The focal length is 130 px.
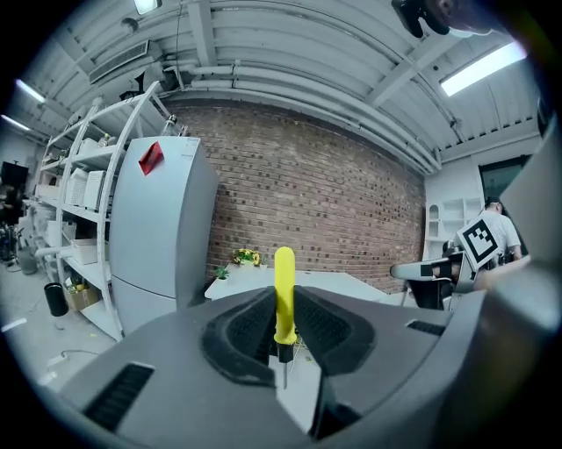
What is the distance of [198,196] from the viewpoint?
713 millimetres

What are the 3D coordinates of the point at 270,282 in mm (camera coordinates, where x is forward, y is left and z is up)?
(845, 84, -405)

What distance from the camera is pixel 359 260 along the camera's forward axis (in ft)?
4.582

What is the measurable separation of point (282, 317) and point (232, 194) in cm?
117.6

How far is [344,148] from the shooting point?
1403 mm

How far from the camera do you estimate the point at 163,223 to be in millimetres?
498

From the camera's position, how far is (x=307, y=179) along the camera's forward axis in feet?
4.214

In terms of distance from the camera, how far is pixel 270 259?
1189 millimetres

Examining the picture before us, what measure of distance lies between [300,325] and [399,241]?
7.466 ft

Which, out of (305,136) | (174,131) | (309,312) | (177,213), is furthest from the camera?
(305,136)

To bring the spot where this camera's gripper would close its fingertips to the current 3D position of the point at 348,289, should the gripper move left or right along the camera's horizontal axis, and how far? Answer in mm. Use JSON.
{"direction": "right", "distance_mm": 476}

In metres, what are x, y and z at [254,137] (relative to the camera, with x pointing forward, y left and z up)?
(1.187, 0.285, 0.872)

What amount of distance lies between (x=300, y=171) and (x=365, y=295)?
3.971 feet

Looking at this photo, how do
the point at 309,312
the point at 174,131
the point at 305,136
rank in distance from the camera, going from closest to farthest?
1. the point at 309,312
2. the point at 174,131
3. the point at 305,136

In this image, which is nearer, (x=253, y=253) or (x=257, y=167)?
(x=253, y=253)

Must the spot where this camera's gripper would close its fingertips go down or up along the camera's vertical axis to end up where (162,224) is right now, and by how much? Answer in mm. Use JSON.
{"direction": "up", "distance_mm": 44}

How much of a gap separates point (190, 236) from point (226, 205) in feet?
1.658

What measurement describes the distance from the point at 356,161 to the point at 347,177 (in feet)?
0.993

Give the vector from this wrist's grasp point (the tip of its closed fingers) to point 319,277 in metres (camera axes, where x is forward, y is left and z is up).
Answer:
(0.981, -0.315, -0.427)

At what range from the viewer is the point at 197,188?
2.180ft

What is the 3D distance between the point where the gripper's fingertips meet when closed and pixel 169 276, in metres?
0.703

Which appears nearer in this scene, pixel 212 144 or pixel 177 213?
pixel 177 213

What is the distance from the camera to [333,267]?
1319 millimetres

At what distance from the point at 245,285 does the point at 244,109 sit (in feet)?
5.632

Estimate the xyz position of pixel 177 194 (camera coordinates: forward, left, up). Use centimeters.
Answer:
(51.7, 48.9, 13.5)

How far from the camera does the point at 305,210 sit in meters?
1.269
